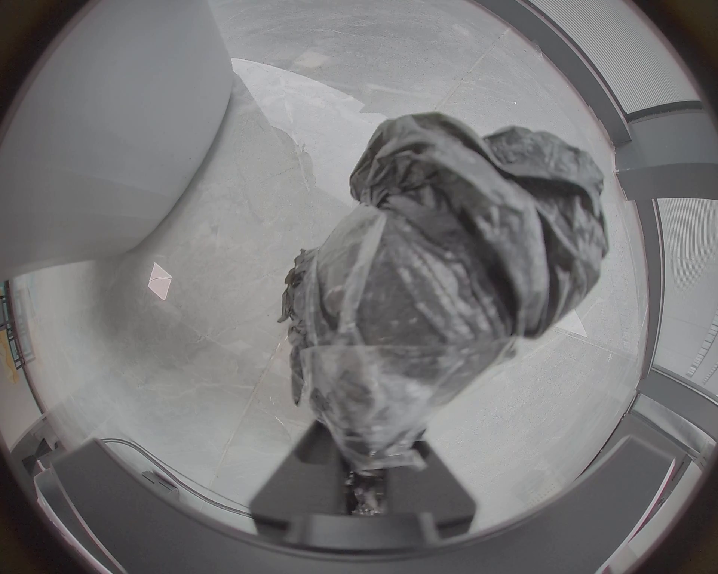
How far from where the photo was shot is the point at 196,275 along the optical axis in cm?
10.8

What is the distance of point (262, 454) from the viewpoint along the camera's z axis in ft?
0.42

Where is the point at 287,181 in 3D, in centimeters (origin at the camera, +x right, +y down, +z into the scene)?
(-4.4, -6.7, 10.9)

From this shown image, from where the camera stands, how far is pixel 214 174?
0.10 m

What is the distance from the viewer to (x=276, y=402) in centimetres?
12.4

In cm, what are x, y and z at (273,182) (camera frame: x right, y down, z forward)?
(-5.3, -6.7, 10.8)

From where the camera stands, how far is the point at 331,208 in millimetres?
113

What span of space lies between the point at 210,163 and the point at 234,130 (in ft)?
0.09

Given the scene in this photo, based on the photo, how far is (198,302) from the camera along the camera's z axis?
111 mm

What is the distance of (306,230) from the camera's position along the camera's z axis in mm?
114

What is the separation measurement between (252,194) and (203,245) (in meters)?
0.05

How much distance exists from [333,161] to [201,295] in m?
0.12

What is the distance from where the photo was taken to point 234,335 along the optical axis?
117 millimetres

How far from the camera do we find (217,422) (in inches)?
4.73

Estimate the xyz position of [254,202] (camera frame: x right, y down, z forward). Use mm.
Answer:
(-66, -55, 109)

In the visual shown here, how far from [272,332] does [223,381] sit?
0.06m

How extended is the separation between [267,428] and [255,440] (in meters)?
0.02

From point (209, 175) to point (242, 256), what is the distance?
6.4 centimetres
